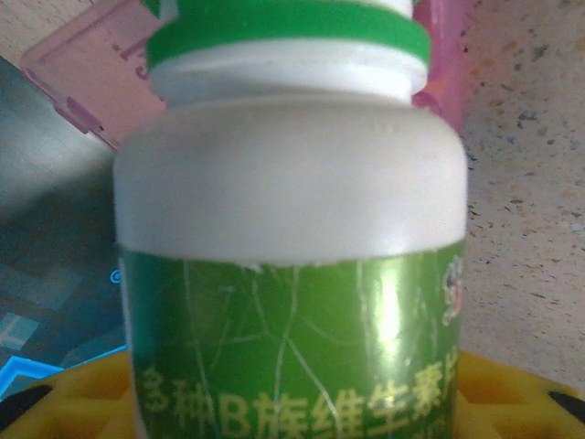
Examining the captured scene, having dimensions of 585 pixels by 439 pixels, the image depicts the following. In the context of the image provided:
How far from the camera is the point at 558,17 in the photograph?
60 mm

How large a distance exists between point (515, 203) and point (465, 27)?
0.202 feet

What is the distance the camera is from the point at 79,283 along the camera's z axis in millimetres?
409

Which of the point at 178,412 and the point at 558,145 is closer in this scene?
the point at 178,412

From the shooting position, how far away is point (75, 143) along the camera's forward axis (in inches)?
14.65

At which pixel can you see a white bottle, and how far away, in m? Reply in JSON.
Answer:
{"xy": [292, 183], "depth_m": 0.042}

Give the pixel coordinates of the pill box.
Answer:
(83, 69)

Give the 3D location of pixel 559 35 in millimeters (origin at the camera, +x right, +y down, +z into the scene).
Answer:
(47, -33, 63)

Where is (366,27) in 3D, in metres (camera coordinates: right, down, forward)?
(0.010, -0.025, 0.047)

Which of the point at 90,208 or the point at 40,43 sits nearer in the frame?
the point at 40,43

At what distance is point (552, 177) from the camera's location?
3.61 inches

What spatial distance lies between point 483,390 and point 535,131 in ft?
0.193

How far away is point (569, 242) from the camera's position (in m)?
0.111

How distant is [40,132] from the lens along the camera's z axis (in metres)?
0.350

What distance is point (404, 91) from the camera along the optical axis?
0.179 feet

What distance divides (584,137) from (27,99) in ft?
1.382

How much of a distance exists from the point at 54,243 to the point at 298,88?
0.425m

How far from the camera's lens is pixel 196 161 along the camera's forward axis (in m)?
0.043

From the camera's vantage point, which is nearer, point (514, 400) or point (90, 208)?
point (514, 400)
